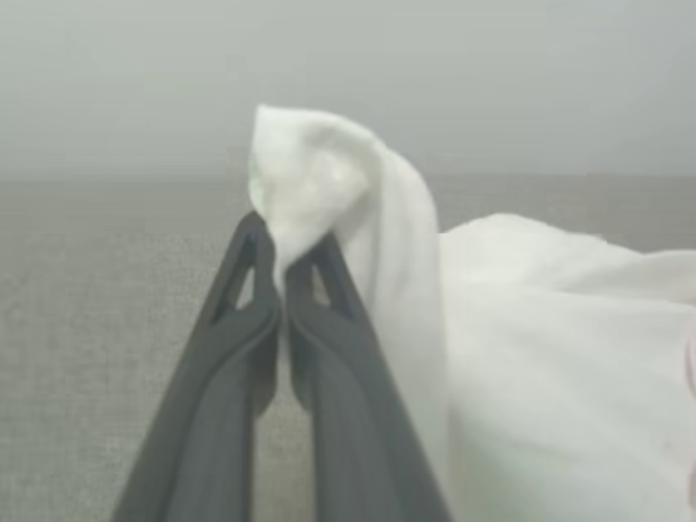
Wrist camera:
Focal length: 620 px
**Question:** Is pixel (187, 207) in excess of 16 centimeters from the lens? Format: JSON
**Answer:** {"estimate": true}

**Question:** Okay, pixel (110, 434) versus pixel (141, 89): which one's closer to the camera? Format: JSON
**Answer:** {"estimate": "pixel (110, 434)"}

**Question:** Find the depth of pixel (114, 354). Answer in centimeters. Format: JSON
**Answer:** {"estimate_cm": 27.1}

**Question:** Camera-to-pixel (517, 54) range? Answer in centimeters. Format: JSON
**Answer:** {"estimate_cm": 55.2}

